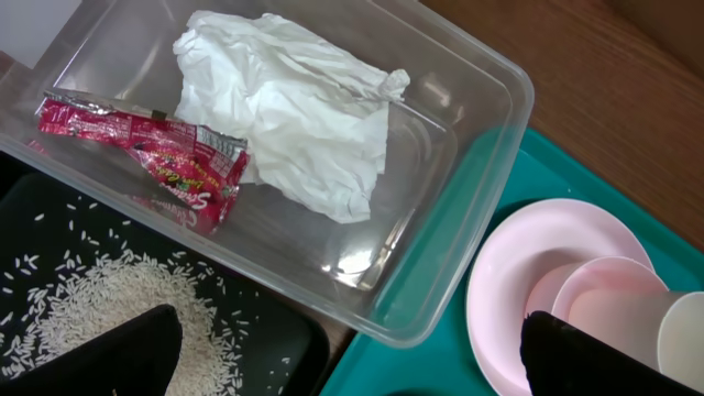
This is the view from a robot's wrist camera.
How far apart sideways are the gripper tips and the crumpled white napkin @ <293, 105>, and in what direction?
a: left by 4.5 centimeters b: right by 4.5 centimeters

a

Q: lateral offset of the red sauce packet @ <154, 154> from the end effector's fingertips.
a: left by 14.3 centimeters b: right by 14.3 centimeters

a

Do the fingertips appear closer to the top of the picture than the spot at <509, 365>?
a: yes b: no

a

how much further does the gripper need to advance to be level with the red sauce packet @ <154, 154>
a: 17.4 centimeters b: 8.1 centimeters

a

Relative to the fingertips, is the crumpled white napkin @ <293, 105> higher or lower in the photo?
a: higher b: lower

a

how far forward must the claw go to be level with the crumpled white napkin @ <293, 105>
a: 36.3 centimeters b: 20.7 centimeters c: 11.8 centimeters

b

